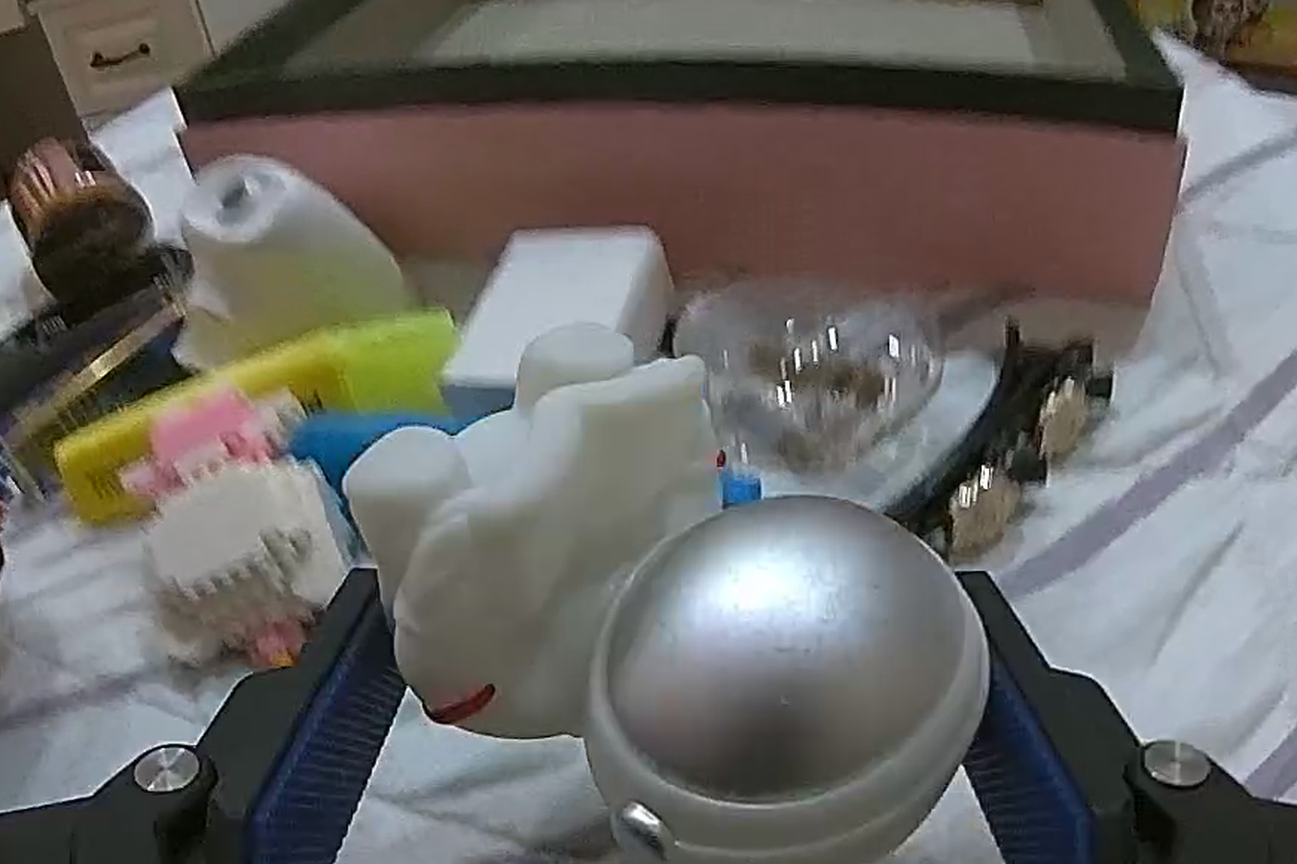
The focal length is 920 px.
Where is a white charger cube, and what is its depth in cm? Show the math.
Position in the image: (561, 277)
Edge pixels: (461, 338), (665, 264)
Size in the image = √((665 − 461)² + (338 − 264)²) = 217 px
Physical size ≈ 5.0 cm
Distance = focal length × physical size ÷ size in the image = 920 × 5.0 ÷ 217 = 21.2 cm
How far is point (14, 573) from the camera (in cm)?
17.2
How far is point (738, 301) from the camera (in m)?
0.220
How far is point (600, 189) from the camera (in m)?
0.226
